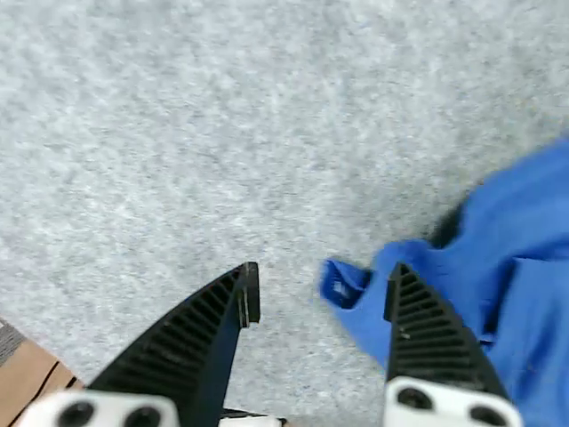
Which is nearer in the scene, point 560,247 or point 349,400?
point 560,247

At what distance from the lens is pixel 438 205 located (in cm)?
22.4

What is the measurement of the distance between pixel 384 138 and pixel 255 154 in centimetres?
6.8

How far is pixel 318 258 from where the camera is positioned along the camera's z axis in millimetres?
236

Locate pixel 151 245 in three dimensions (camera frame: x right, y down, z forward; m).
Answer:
(-0.070, 0.021, 0.233)

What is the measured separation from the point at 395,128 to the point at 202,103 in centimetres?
9.9

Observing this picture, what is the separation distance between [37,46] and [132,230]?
0.336ft

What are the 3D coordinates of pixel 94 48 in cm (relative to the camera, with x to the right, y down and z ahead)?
(-8.6, -7.7, 19.4)

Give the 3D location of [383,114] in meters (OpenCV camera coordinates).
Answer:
(0.056, -0.048, 0.207)

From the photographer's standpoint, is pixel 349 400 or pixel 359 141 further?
pixel 349 400

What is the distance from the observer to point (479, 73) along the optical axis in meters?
0.200

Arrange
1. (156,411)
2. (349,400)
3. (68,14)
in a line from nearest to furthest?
(156,411)
(68,14)
(349,400)

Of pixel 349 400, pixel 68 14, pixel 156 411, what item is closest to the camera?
pixel 156 411

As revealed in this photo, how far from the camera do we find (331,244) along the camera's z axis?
0.233 metres

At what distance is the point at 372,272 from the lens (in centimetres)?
23.7

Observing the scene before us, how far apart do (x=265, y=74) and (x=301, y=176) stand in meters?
0.056

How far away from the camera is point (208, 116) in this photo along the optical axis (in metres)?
0.206

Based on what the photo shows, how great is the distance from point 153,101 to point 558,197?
0.690 feet

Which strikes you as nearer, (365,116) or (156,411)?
(156,411)

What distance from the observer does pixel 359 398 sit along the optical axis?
0.273 meters

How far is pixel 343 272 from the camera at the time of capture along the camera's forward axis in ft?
0.772

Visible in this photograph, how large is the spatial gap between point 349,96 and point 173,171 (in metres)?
0.100

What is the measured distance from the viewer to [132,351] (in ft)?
0.295
